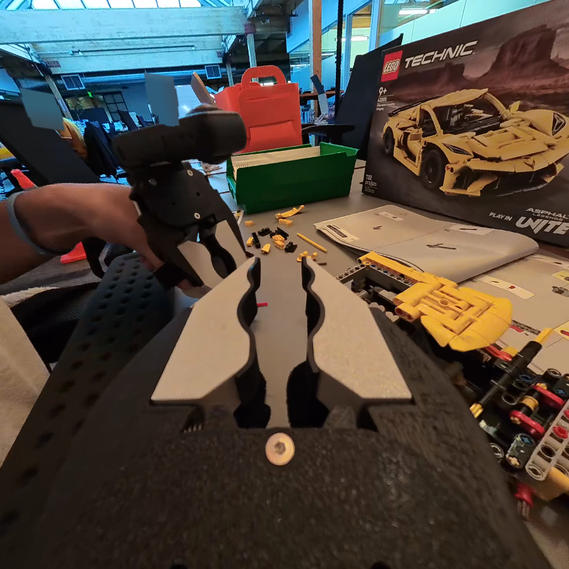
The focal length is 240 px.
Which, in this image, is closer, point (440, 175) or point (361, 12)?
point (440, 175)

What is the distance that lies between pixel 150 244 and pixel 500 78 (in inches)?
19.51

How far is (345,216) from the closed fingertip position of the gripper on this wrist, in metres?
0.380

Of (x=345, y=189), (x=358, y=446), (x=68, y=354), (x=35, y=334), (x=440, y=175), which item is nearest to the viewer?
(x=358, y=446)

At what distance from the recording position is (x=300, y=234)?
44.6cm

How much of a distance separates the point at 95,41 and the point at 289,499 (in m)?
7.984

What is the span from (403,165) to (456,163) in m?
0.102

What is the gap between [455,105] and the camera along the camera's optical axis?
1.248 ft

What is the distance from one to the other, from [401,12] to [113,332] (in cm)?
690.6

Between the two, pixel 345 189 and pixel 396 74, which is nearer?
pixel 396 74

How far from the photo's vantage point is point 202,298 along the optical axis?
0.099 meters

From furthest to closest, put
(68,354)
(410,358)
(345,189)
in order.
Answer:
1. (345,189)
2. (68,354)
3. (410,358)

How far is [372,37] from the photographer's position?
14.966 ft

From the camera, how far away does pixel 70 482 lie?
48 millimetres

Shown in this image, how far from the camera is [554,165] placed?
31.0 cm

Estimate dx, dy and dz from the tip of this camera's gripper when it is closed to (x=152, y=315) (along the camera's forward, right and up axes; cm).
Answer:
(10.9, -14.4, -4.9)

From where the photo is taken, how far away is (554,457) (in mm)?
127

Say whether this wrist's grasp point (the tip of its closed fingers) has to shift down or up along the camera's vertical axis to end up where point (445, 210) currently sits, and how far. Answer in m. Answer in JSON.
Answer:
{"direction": "up", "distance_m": 0.121}

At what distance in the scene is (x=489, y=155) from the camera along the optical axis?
0.363 meters

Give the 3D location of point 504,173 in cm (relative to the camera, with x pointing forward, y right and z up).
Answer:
(35.5, 32.7, 16.5)

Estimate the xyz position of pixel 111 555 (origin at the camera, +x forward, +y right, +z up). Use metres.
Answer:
(0.037, -0.027, -0.042)

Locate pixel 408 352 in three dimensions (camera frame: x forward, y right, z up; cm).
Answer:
(7.6, 3.9, -2.2)

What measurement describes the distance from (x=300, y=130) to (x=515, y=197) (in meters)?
0.903

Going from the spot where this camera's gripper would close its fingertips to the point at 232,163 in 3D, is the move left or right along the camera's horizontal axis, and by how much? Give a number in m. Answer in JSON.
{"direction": "left", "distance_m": 0.141}

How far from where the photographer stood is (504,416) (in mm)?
158

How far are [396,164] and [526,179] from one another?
8.58 inches
